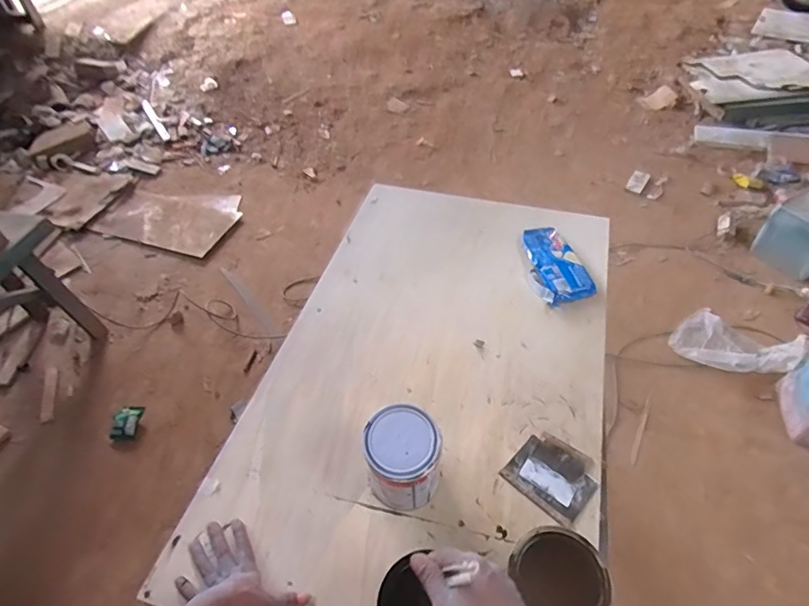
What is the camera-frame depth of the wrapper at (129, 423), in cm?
168.3
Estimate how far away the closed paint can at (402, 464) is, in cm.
69.9
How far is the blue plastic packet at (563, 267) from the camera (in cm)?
100.9
